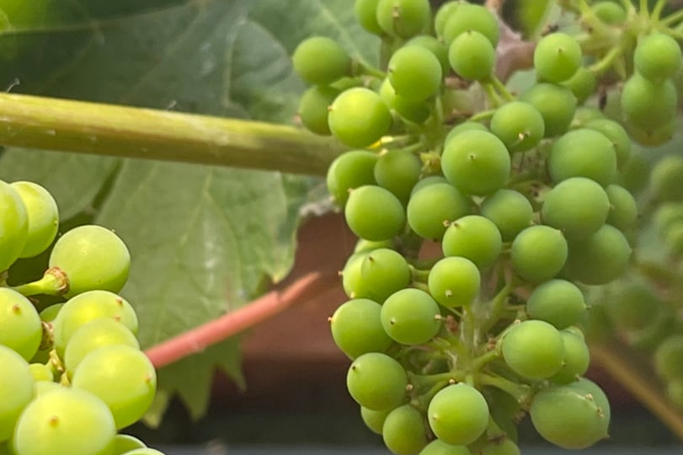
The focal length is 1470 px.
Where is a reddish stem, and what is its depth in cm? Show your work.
Position in the image: (242, 317)
Edge pixels: (152, 360), (336, 274)
Size in pixels = √((336 − 152)² + (360 − 274)²) = 203 px
Actual size ≈ 3.6 cm
Distance from the camera = focal length × actual size / size in pixels = 1470 × 3.6 / 203 = 26.1 cm
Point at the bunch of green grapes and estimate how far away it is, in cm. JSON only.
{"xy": [480, 211], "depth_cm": 20.7}
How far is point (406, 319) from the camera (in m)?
0.197
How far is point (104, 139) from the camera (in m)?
0.216
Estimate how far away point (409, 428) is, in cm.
20.1
